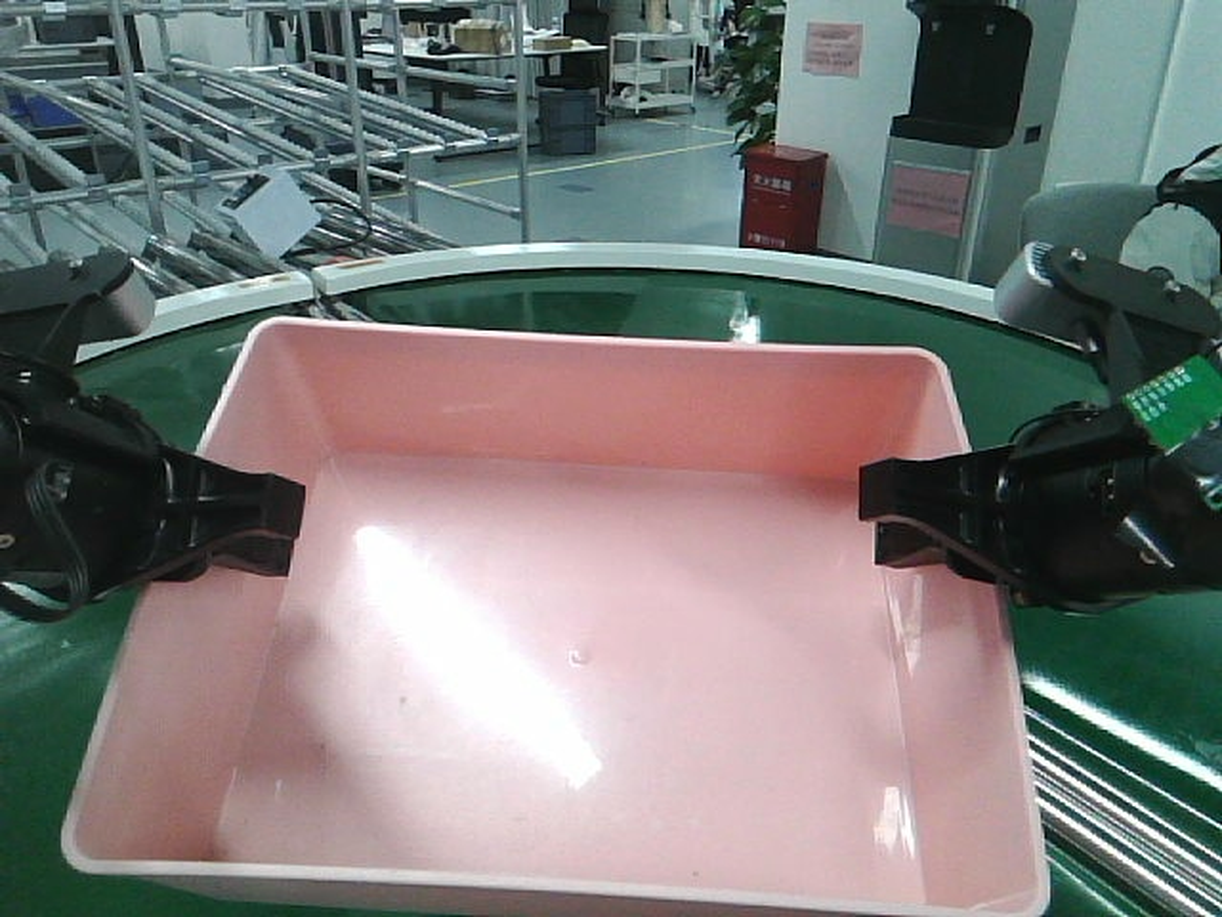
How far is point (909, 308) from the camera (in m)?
1.604
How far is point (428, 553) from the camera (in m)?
0.480
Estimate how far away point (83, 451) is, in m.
0.319
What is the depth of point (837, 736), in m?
0.427
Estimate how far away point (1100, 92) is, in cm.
311.7
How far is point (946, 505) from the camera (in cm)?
32.9
